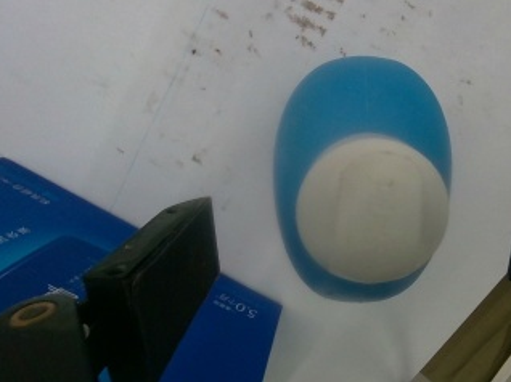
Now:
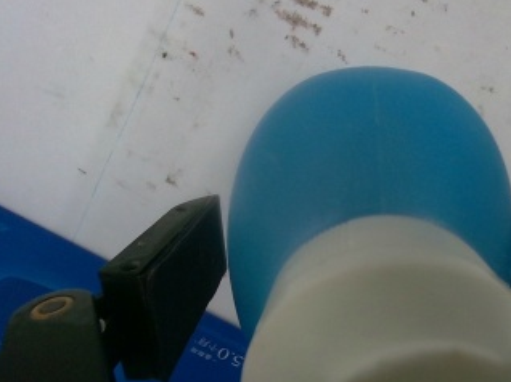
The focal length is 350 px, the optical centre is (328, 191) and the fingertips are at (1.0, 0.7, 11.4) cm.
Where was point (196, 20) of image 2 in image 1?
[222, 22]
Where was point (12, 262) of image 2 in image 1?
[65, 224]
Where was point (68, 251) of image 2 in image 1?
[107, 219]
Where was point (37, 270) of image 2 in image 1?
[85, 232]
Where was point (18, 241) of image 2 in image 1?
[67, 209]
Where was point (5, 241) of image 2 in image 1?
[57, 208]
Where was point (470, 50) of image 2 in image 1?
[450, 49]
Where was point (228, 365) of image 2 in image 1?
[245, 316]
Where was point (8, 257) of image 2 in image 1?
[62, 220]
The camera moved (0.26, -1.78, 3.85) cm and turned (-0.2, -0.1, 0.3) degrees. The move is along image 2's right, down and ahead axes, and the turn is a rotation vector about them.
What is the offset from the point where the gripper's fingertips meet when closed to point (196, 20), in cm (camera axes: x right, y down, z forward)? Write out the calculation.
In image 1: (222, 22)
Lens distortion: small
Corrected for the turn = (222, 22) rotated by (0.2, 0.1, -0.3) degrees = (222, 21)
Disparity in x = 222 − 196 = 26 px
Pixels from centre = 222 − 328 = -106 px
Depth = (focal length × move right − pixels from centre × move ahead) ÷ disparity = (350 × 0.26 − (-106) × 3.85) ÷ 26 = (91 − (-408.1)) ÷ 26 = 499.1 ÷ 26 = 19.2 cm
Right of the camera = (x − centre x) × depth ÷ focal length = (196 − 328) × 19.2 ÷ 350 = -7.2 cm
Down from the camera = (y − centre y) × depth ÷ focal length = (20 − 191) × 19.2 ÷ 350 = -9.4 cm
Offset = (right, down, depth) − fingertips = (-7.2, -9.4, 19.2) − (1.0, 0.7, 11.4) = (-8.2, -10.1, 7.8) cm
Between the fingers? no
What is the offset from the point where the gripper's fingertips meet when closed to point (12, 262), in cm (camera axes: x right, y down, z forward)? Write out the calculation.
In image 1: (65, 224)
Lens distortion: small
Corrected for the turn = (65, 224) rotated by (0.2, 0.1, -0.3) degrees = (66, 224)
Disparity in x = 66 − 12 = 54 px
Pixels from centre = 66 − 328 = -262 px
Depth = (focal length × move right − pixels from centre × move ahead) ÷ disparity = (350 × 0.26 − (-262) × 3.85) ÷ 54 = (91 − (-1008.7)) ÷ 54 = 1099.7 ÷ 54 = 20.4 cm
Right of the camera ≈ -18.6 cm
Down from the camera ≈ 4.2 cm
Offset = (right, down, depth) − fingertips = (-18.6, 4.2, 20.4) − (1.0, 0.7, 11.4) = (-19.6, 3.5, 9.0) cm
Between the fingers? no
